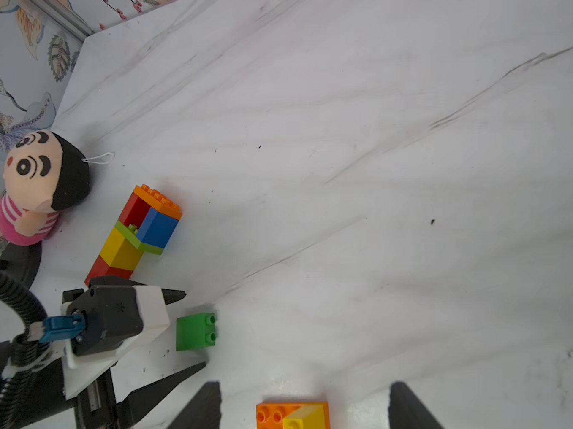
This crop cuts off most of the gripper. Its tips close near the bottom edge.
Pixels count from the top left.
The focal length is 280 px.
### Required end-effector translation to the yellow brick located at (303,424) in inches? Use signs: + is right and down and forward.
(-0.1, 3.9, 2.2)

